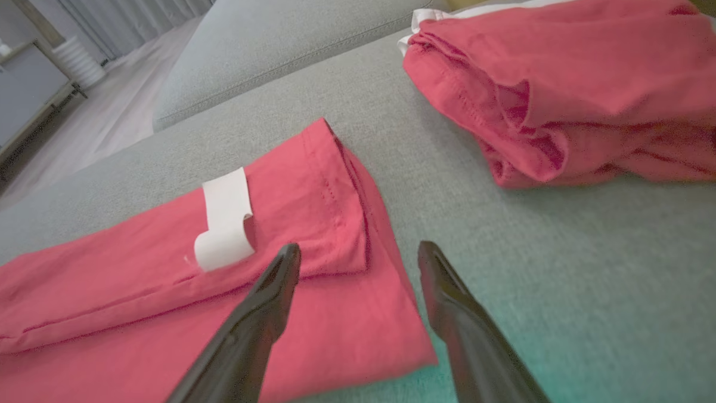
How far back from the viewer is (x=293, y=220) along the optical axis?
0.139m

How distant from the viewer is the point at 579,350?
94mm

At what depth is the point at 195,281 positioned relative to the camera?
13.2cm

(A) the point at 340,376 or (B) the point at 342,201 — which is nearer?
(A) the point at 340,376

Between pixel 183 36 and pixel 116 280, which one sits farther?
pixel 183 36

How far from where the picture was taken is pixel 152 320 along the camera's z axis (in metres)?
0.136

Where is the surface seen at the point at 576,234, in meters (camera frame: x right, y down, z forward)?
(0.090, 0.014, 0.119)

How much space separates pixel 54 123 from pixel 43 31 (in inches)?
31.80

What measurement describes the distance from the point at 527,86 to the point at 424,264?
0.074 m

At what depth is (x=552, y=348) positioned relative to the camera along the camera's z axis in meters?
0.097

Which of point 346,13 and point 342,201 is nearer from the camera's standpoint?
point 342,201

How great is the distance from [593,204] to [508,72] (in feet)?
0.219

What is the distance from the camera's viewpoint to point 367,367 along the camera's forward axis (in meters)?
0.099

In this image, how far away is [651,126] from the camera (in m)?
0.112

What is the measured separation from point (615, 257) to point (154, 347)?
200 mm

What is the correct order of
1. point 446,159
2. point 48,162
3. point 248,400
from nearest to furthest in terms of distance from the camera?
point 248,400 → point 446,159 → point 48,162

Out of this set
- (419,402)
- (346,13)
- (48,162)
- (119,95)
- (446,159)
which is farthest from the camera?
(119,95)

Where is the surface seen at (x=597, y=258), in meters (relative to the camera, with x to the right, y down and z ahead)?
(0.093, 0.022, 0.111)

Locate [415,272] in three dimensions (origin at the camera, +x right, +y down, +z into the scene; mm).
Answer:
(25, 31, 125)

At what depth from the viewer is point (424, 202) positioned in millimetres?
148

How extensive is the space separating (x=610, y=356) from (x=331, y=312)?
0.098 metres

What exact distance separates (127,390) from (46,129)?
3113 mm

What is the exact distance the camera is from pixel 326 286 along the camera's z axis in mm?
123
